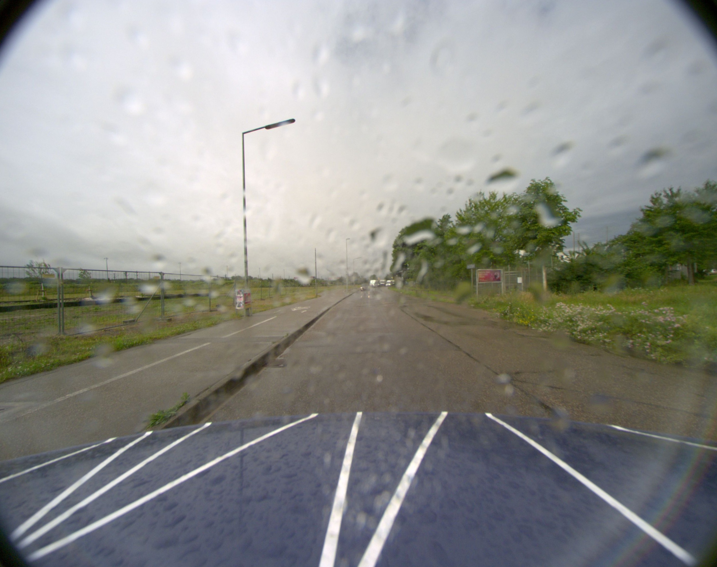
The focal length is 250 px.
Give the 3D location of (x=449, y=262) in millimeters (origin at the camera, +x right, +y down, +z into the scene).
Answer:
(12716, -3433, 35840)

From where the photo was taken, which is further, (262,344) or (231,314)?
(231,314)

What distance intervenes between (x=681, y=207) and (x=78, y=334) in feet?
132

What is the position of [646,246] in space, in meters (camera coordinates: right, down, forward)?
(26.96, -3.72, 23.69)

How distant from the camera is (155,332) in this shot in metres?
8.29

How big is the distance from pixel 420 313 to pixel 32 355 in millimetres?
12146

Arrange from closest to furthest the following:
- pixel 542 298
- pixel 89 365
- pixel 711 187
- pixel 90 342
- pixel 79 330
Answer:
pixel 89 365, pixel 90 342, pixel 79 330, pixel 542 298, pixel 711 187

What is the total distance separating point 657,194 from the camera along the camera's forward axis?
22680mm

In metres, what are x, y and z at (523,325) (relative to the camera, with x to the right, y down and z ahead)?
(5.55, 1.32, 8.53)

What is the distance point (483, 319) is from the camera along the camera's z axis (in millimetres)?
10376

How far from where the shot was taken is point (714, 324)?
643cm

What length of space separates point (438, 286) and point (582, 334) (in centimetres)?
2808

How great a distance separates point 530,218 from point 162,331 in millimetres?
17783

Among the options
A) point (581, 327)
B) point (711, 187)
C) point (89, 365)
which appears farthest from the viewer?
point (711, 187)

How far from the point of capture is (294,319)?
10.9 meters

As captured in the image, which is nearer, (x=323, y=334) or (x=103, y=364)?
(x=103, y=364)

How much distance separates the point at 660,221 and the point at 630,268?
50.5ft

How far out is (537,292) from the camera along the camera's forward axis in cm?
1461

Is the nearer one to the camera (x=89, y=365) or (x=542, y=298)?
(x=89, y=365)

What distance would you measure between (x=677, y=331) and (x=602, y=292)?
39.1 feet

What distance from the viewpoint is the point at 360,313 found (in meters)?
13.7

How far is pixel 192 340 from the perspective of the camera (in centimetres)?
731

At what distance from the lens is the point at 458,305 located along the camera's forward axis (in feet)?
50.4
